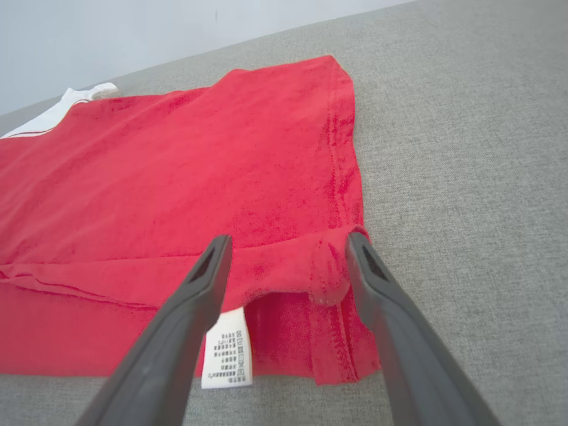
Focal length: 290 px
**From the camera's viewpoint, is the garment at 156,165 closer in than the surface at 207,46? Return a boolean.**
True

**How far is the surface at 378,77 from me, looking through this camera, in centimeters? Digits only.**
22.9

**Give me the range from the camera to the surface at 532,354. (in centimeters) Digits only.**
10.7

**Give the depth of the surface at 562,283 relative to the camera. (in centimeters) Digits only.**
11.6

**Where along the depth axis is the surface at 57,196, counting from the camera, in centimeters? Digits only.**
23.7

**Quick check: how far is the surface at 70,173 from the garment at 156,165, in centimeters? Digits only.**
8.7

